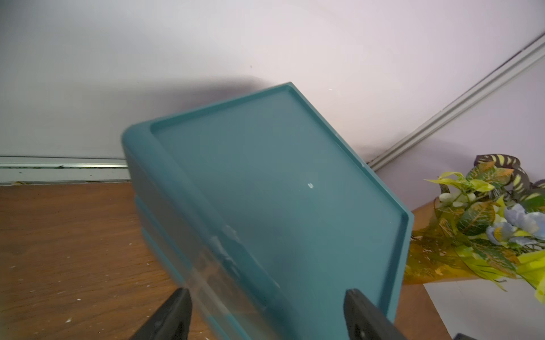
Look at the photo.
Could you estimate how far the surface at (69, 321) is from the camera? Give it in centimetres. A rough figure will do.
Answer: It's roughly 21 centimetres from the lens.
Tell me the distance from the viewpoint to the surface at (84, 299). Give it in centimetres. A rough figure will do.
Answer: The surface at (84, 299) sits about 23 centimetres away.
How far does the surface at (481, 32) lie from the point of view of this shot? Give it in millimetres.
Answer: Its depth is about 337 millimetres.
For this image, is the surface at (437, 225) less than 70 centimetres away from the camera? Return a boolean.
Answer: true
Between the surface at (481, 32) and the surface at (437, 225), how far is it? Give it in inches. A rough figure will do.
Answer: Straight line: 13 inches.
